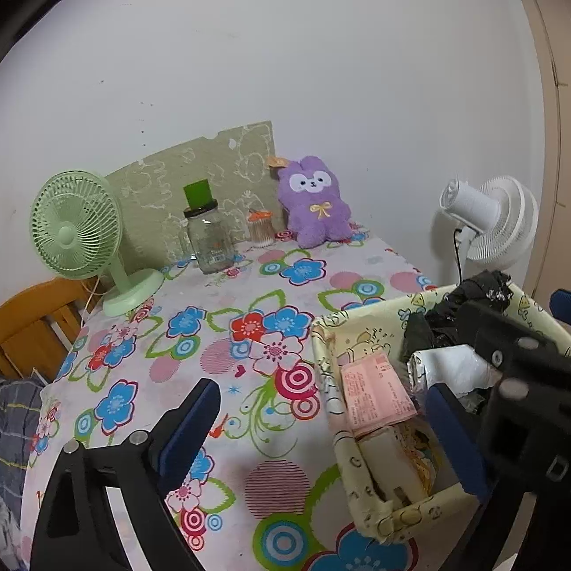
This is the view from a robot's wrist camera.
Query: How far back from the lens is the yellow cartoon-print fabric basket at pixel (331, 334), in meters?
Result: 0.205 meters
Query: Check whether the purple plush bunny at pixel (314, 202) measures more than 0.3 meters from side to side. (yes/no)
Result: No
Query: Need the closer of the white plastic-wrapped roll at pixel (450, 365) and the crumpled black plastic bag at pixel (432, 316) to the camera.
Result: The white plastic-wrapped roll
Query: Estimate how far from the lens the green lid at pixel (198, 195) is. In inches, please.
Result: 17.7 inches
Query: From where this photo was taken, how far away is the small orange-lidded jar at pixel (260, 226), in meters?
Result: 0.569 meters
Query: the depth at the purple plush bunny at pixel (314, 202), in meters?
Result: 0.529 meters
